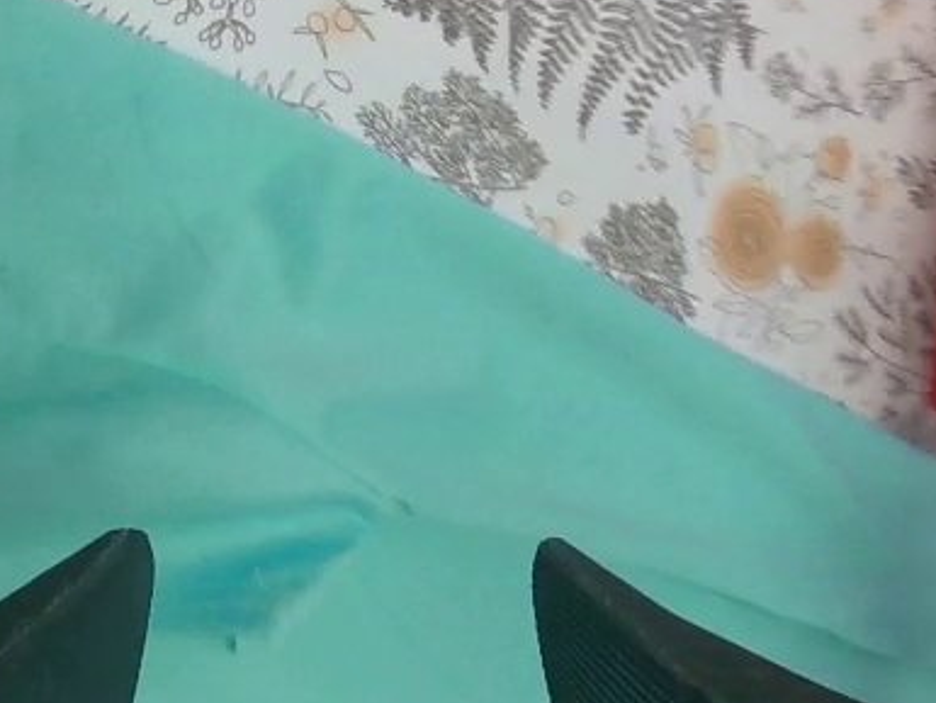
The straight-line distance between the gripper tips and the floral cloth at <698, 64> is 278 mm.
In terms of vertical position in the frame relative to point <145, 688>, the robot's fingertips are further up.
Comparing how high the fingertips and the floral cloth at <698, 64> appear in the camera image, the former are lower.
